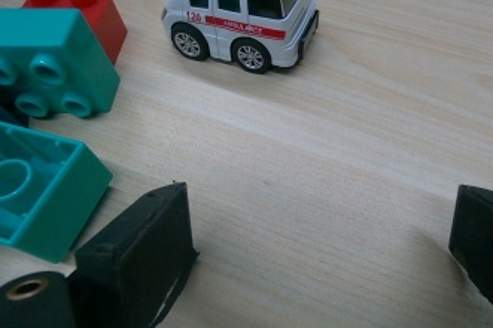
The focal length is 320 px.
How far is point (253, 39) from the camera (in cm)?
12.7
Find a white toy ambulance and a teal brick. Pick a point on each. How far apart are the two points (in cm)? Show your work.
White toy ambulance: pixel (256, 33), depth ≈ 12.4 cm
Teal brick: pixel (43, 178), depth ≈ 9.2 cm
Offset in the image plane ≈ 8.0 cm
Depth offset = 12.4 - 9.2 = 3.2 cm
Distance = √(offset in the image plane² + depth offset²) = √(8.0² + 3.2²) = 8.6 cm
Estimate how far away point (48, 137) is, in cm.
9.1
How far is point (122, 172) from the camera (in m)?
0.115
